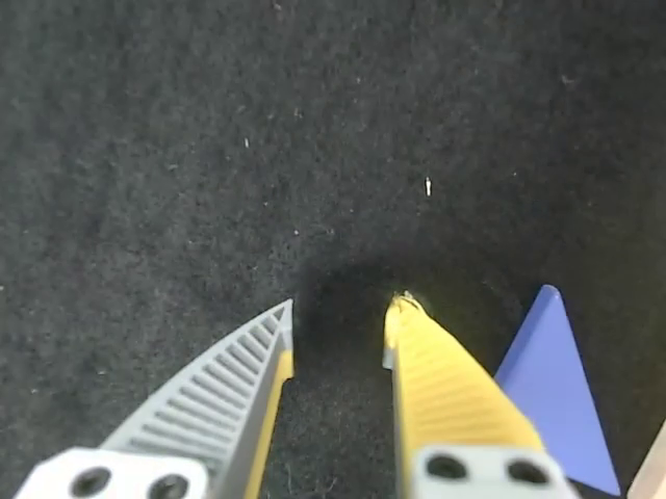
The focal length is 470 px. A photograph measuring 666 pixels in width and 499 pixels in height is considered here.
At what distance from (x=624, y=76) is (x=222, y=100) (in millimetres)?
100

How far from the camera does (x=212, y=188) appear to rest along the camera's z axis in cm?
12.3

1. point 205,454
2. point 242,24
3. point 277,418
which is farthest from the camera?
point 277,418

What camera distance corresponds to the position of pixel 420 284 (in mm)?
128

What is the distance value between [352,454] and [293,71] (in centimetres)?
10.8

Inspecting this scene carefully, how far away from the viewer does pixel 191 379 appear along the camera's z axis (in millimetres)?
95

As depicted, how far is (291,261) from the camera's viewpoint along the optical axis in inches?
5.01

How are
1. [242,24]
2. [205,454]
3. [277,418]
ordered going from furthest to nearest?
[277,418] → [242,24] → [205,454]

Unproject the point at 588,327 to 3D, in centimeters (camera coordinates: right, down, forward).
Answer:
(7.3, 2.3, 13.1)

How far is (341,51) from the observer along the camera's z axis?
116 millimetres

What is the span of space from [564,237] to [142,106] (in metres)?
0.114

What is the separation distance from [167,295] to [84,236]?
0.087 feet

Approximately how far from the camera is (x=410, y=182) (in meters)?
0.123

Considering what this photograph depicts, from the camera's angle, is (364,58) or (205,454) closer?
(205,454)

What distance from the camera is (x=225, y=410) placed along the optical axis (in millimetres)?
88

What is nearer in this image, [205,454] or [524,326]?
[205,454]

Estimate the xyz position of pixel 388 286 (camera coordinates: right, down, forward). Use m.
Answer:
(0.018, 0.012, 0.128)

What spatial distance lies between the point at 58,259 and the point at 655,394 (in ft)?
0.558

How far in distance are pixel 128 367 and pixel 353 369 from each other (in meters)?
0.063

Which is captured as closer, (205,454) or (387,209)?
(205,454)

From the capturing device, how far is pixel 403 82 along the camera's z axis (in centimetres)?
11.8

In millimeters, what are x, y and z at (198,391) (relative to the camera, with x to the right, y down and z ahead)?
(-24, 29, 92)

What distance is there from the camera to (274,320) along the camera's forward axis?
11.5 centimetres
